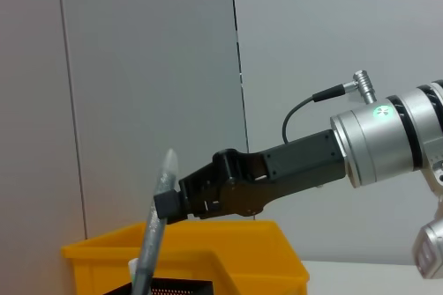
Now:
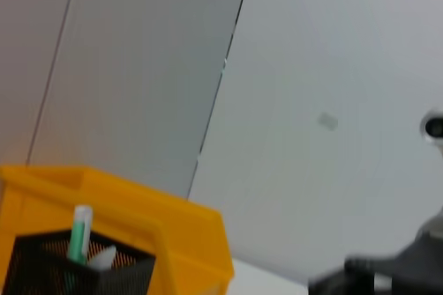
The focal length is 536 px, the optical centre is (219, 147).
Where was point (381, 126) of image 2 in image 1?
[413, 83]
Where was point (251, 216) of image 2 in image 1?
[320, 214]
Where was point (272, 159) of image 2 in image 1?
hidden
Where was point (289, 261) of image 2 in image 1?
[373, 245]
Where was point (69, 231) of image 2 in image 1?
[129, 285]
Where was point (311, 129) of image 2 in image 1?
[346, 111]
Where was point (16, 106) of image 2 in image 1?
[57, 189]
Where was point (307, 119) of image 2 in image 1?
[338, 103]
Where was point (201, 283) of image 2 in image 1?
[280, 294]
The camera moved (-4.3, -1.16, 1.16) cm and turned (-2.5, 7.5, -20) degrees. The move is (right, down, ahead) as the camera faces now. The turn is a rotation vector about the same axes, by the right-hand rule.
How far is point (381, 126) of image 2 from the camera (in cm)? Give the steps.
Match in image 1: (413, 83)
Lens distortion: small
Corrected for the turn = (413, 83) rotated by (2.5, -7.5, 20) degrees = (352, 119)
Shift in x = 352 − 381 = -29 px
Pixels from centre = 352 − 219 = 133 px
Depth = (focal length × move right − pixels from centre × move ahead) ÷ shift = (536 × (-4.3) − 133 × 1.16) ÷ (-29) = (-2304.8 − 154.28) ÷ (-29) = -2459.08 ÷ (-29) = 84.8 cm
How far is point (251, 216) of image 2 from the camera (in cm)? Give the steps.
Match in image 1: (320, 214)
Lens distortion: small
Corrected for the turn = (320, 214) rotated by (2.5, -7.5, 20) degrees = (225, 208)
Shift in x = 225 − 251 = -26 px
Pixels from centre = 225 − 219 = 6 px
Depth = (focal length × move right − pixels from centre × move ahead) ÷ shift = (536 × (-4.3) − 6 × 1.16) ÷ (-26) = (-2304.8 − 6.96) ÷ (-26) = -2311.76 ÷ (-26) = 88.9 cm
